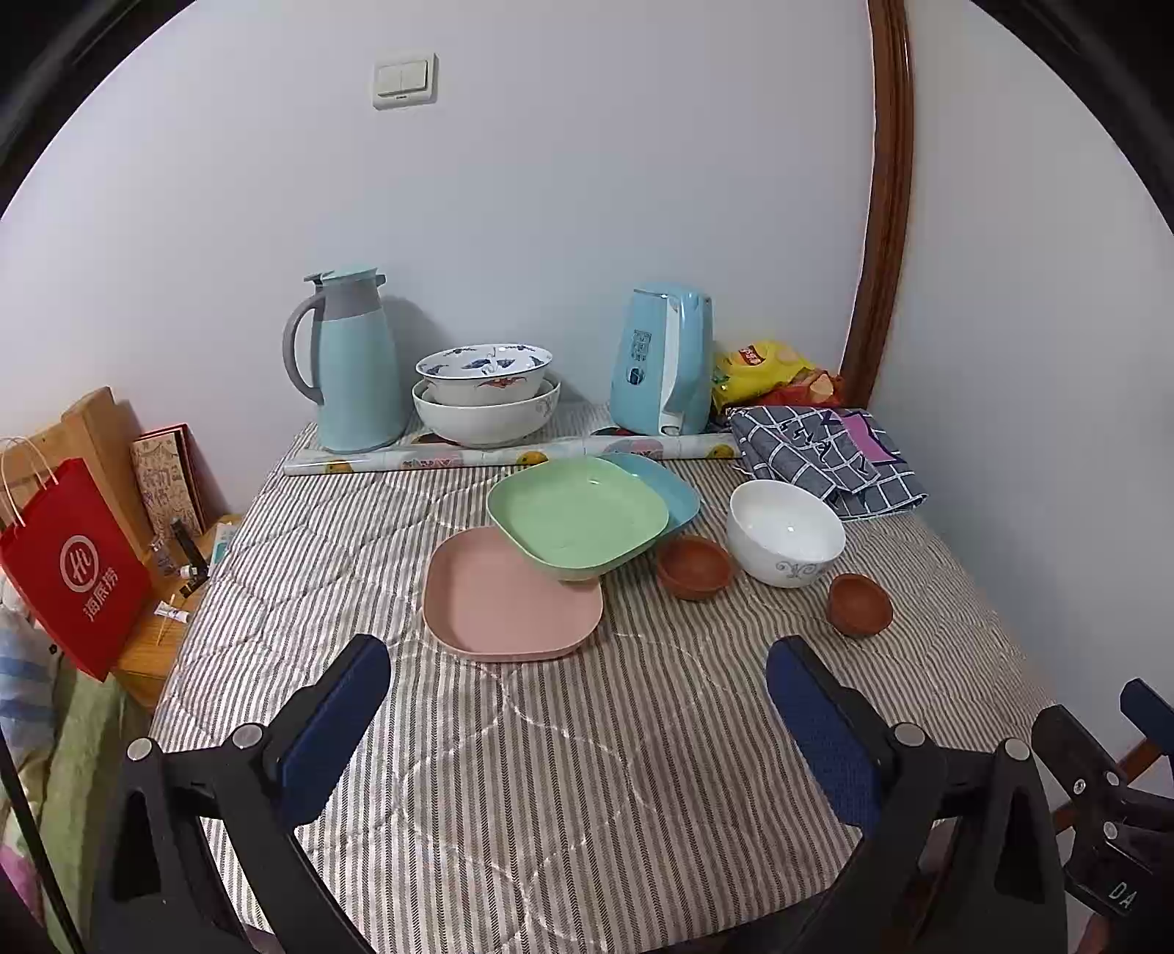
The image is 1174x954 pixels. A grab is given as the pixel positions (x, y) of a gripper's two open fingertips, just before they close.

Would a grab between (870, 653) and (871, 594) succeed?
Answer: Yes

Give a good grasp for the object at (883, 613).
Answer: [[817, 590], [887, 641]]

